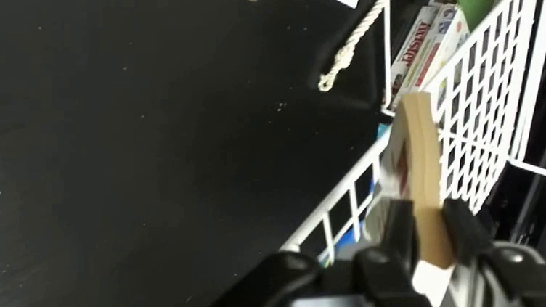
(1) Estimate the true distance between the surface at (527,117) and the bottom shelf at (486,101).
(1) 18 cm
(2) 13 cm
Solution: (2) 13 cm
(2) The bottom shelf at (486,101) is how far from the camera?
(1) 23 cm
(2) 48 cm
(3) 11 cm
Solution: (2) 48 cm
(3) In this picture, how far from the camera is the surface at (418,220)?
(1) 27 cm
(2) 15 cm
Solution: (2) 15 cm
(4) Check whether the surface at (252,10) lies at a greater depth than the surface at (33,58).
(1) No
(2) Yes
Solution: (2) Yes
(5) What's the range from the camera to the surface at (210,126)?
(1) 48 cm
(2) 104 cm
(3) 71 cm
(4) 33 cm
Solution: (1) 48 cm
